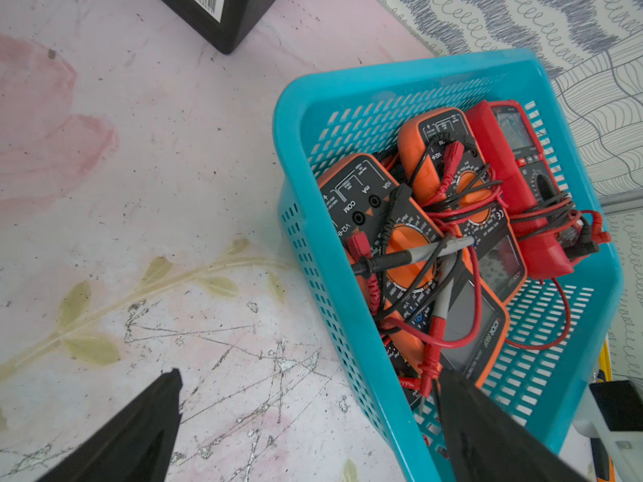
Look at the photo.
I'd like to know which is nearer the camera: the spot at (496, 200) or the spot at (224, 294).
the spot at (224, 294)
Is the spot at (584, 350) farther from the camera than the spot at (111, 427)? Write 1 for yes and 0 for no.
1
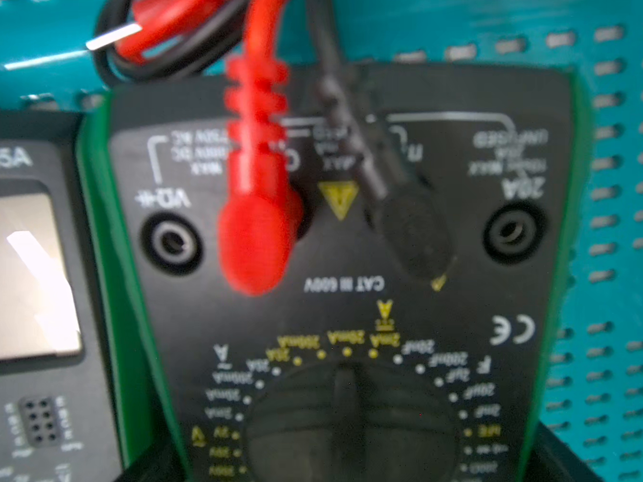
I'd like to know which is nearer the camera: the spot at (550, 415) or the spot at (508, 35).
the spot at (508, 35)
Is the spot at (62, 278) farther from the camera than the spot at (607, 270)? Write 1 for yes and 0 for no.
0
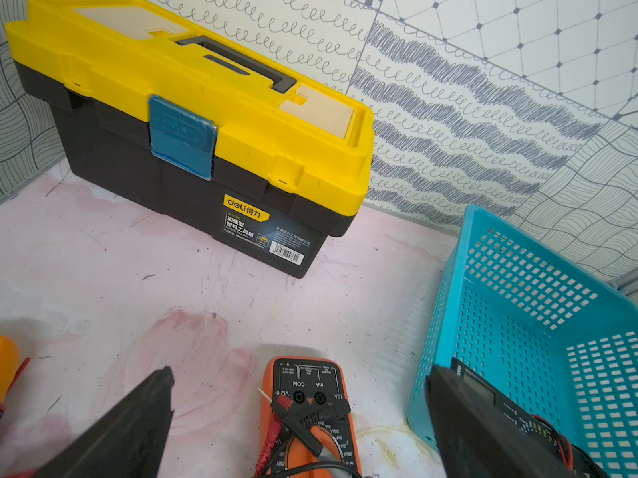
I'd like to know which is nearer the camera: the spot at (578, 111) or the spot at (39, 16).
the spot at (39, 16)
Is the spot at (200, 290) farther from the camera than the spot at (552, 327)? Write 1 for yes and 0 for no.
0
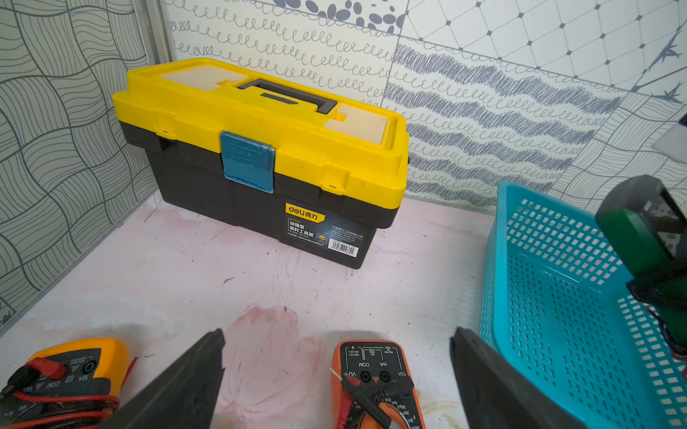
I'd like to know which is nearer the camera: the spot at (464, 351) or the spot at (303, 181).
the spot at (464, 351)
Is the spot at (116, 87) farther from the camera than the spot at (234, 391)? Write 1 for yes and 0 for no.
1
